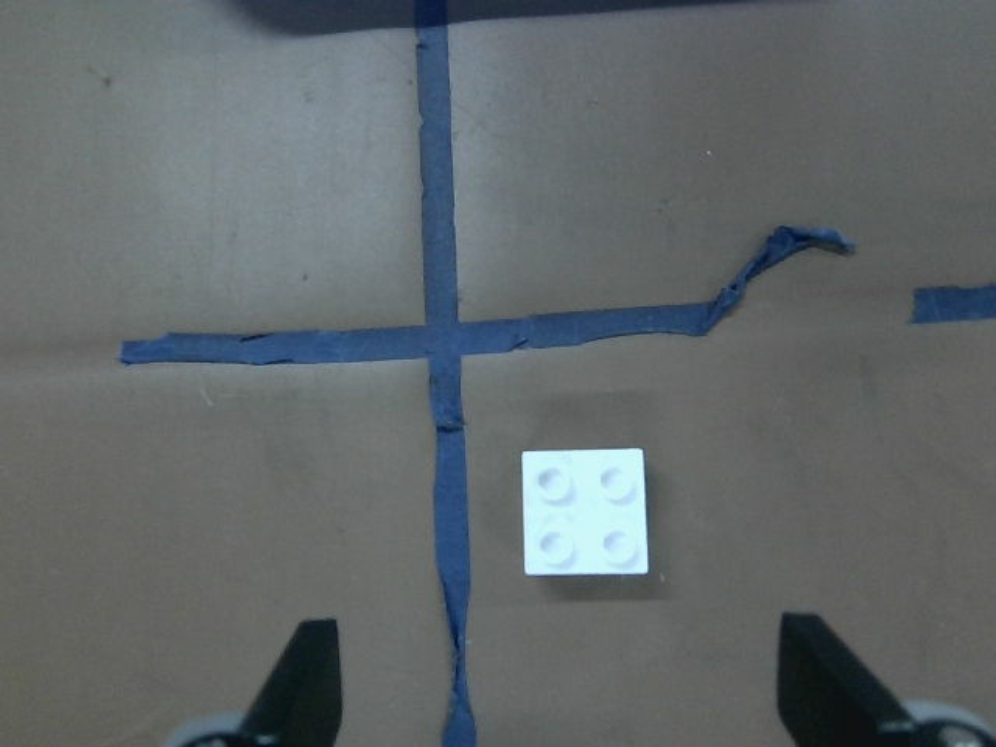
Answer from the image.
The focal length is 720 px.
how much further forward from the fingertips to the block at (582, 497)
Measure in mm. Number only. 31
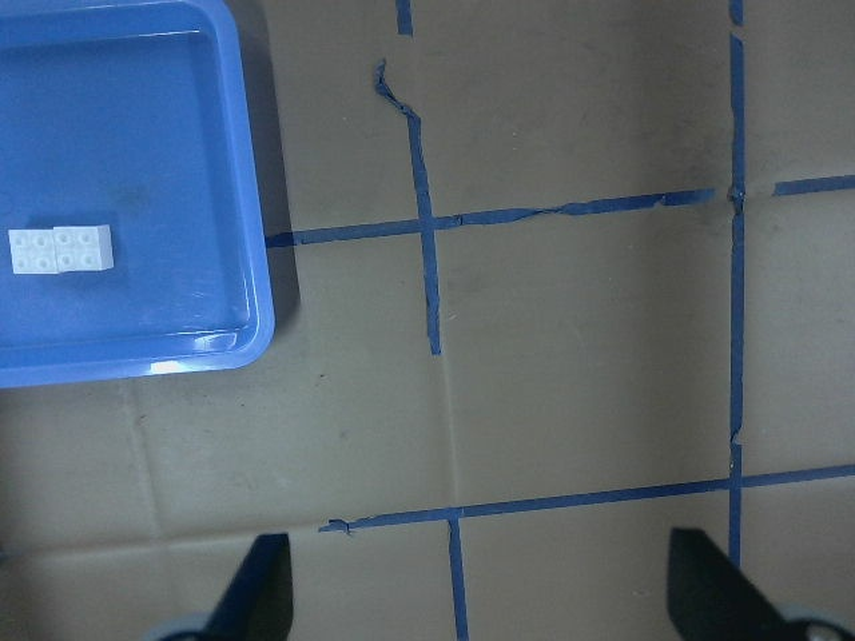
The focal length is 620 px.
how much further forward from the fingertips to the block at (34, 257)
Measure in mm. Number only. 291
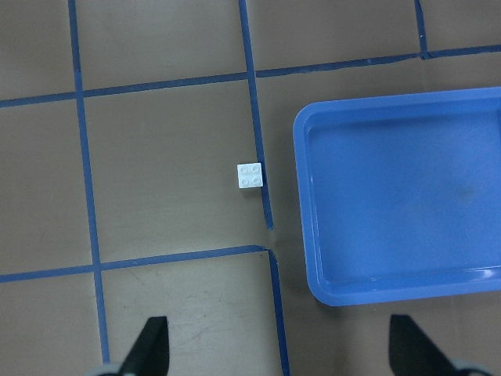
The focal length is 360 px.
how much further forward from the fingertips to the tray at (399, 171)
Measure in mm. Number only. 349
